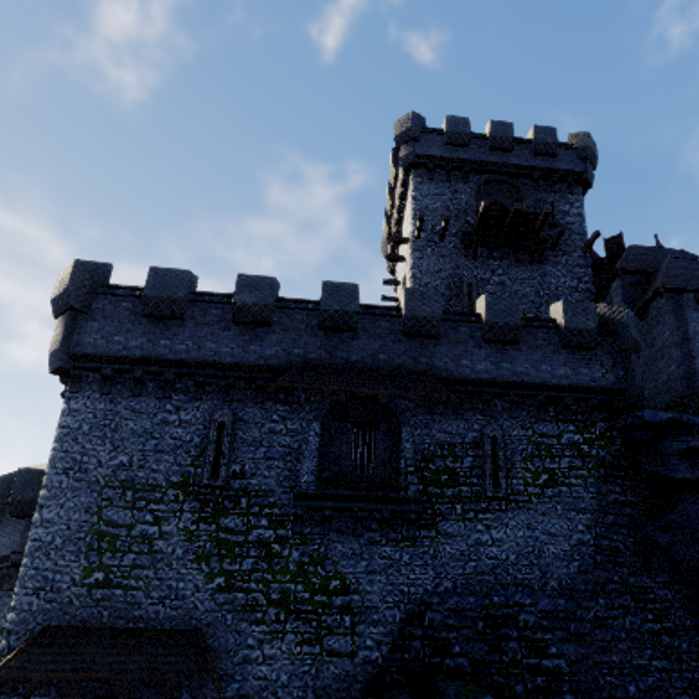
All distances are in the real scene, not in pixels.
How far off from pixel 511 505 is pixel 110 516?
1282 centimetres

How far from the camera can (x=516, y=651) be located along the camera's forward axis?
16.0 meters

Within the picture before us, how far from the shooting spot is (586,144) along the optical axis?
1295 inches

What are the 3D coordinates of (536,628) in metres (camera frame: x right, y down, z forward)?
(5.74, 8.56, 16.32)

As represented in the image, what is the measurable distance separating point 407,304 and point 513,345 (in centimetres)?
423

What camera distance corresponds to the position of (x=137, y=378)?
20238 mm

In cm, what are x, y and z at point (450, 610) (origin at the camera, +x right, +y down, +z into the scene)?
(312, 807, 1679)

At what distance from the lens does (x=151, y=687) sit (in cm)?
1609

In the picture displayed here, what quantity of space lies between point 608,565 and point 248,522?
38.7 ft

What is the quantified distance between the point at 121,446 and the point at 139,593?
4.74 metres

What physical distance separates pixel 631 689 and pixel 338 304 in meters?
15.6

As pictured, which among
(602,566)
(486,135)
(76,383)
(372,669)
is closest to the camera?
(372,669)

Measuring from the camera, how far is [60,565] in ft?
58.0

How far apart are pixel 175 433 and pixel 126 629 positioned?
6074 millimetres

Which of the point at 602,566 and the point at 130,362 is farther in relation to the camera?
the point at 130,362

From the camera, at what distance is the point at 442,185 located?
1273 inches

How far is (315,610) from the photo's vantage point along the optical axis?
671 inches

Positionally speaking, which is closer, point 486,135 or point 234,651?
point 234,651

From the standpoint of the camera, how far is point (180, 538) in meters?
18.0

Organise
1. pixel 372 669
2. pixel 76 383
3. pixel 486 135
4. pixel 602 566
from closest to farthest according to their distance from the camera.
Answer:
pixel 372 669 → pixel 602 566 → pixel 76 383 → pixel 486 135

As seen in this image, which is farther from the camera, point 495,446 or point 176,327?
point 176,327

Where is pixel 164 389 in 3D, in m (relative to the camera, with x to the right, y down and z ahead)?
(-6.14, 1.44, 20.29)

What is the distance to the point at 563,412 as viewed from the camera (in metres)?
20.1
